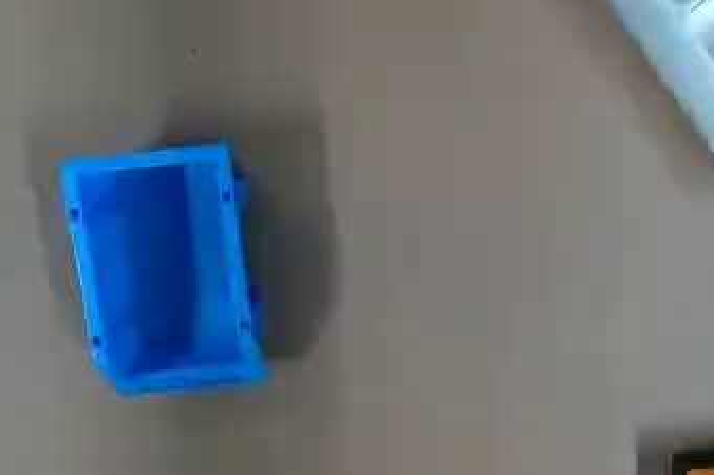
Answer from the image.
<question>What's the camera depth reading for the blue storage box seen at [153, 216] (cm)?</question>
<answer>61.8 centimetres.</answer>
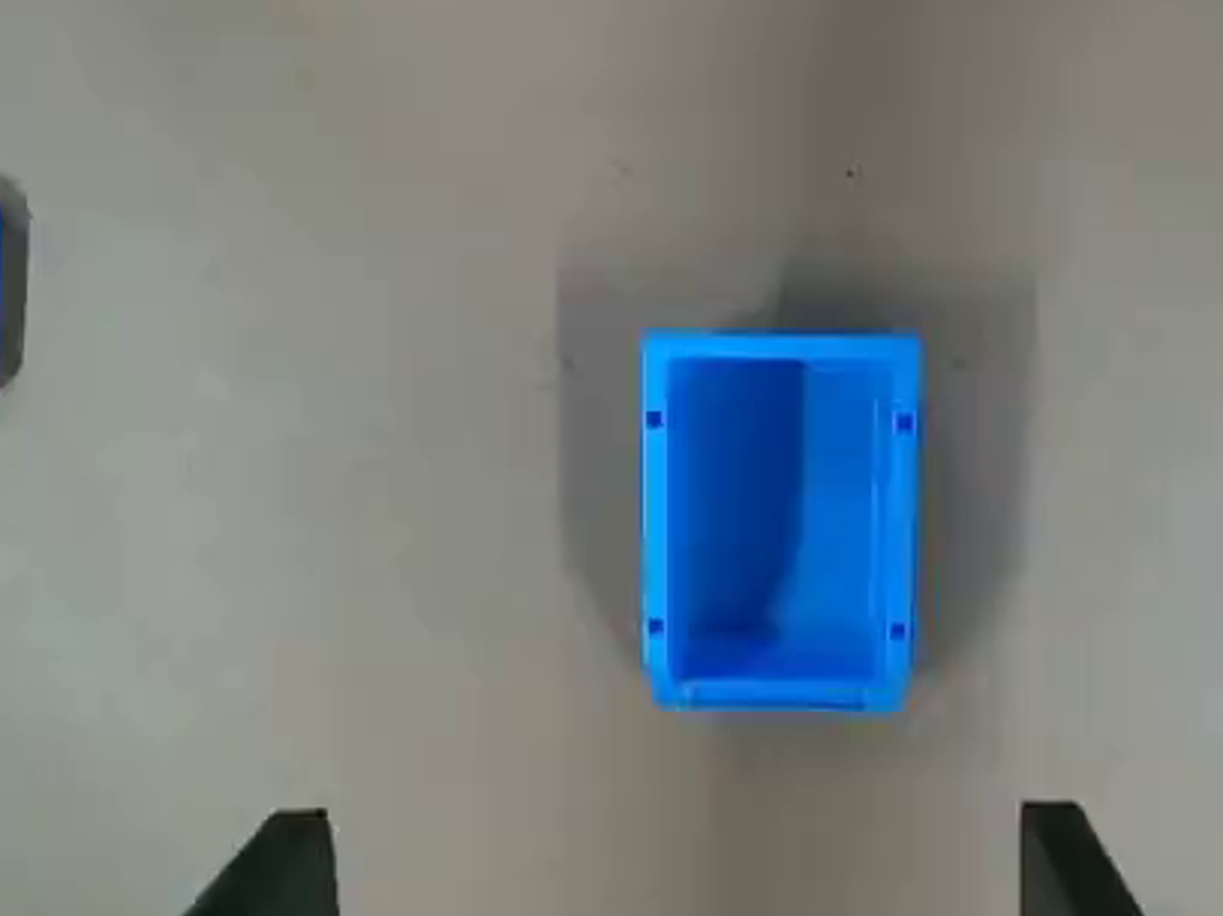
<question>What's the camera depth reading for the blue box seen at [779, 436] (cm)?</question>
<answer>55.3 centimetres.</answer>
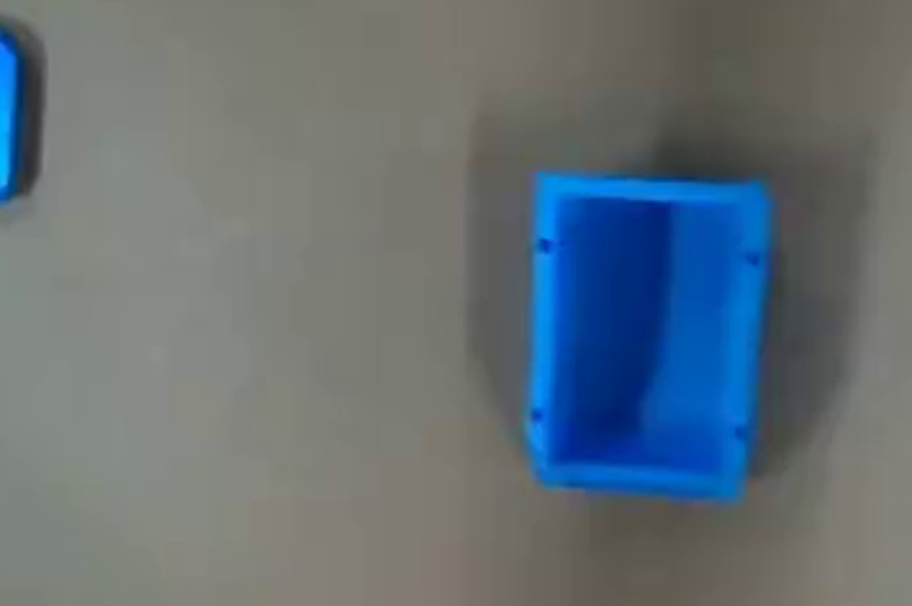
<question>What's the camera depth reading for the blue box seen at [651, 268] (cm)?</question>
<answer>56.7 centimetres.</answer>
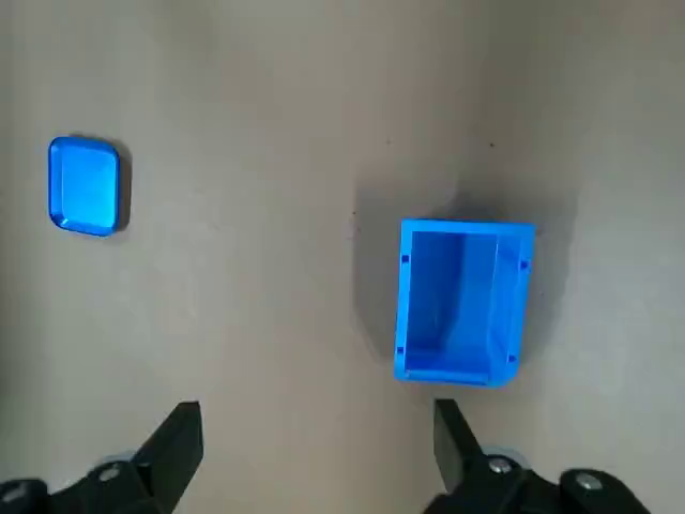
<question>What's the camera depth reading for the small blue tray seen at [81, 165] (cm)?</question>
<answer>47.7 centimetres.</answer>
